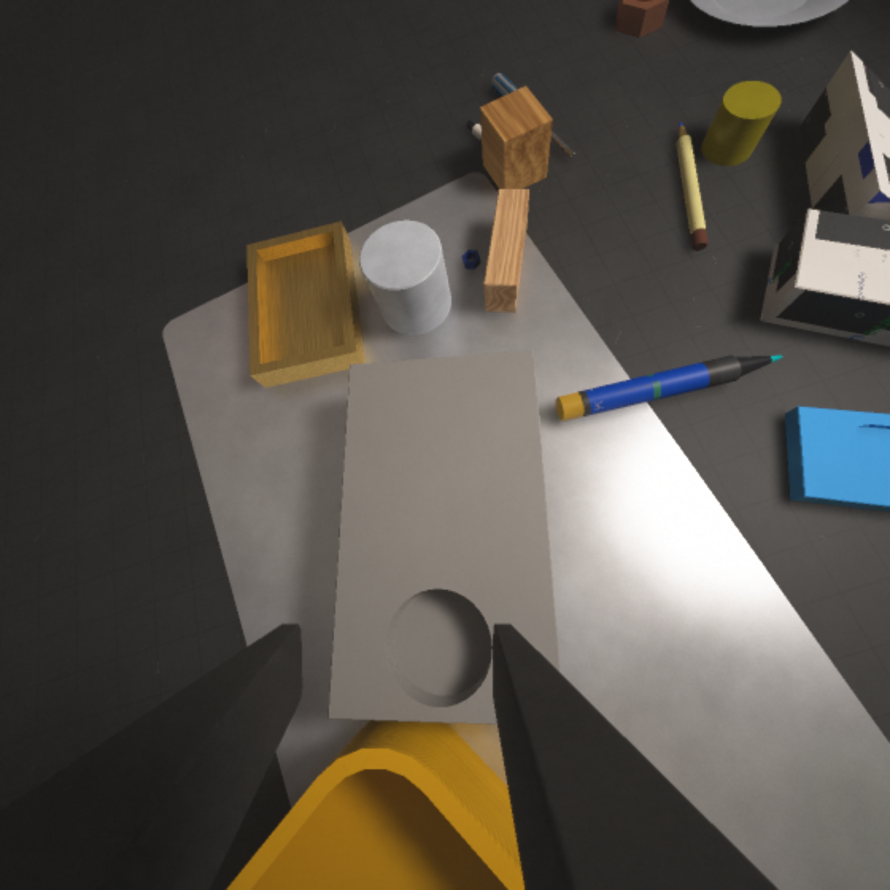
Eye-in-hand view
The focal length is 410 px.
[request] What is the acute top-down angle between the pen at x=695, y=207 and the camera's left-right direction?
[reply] 88 deg
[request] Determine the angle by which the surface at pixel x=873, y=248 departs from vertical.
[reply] 90 deg
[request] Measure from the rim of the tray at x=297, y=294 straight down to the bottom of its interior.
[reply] 0.013 m
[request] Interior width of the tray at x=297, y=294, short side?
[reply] 0.065 m
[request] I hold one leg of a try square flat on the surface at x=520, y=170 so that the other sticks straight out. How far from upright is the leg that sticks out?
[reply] 90 deg
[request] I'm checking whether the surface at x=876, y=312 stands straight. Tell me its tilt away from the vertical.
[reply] 0 deg
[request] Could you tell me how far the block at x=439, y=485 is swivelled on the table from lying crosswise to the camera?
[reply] 89 deg
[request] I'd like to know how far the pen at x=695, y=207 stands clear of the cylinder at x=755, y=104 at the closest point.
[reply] 0.010 m
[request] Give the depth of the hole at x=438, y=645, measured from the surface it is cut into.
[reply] 0.020 m
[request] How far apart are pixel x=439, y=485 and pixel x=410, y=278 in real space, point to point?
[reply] 0.136 m
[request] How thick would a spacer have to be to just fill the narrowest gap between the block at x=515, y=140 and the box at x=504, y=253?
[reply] 0.027 m
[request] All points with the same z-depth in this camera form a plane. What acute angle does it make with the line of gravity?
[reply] 71 deg
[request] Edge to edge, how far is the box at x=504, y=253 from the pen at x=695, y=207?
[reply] 0.118 m
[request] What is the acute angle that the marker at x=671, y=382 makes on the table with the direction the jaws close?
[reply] 11 deg
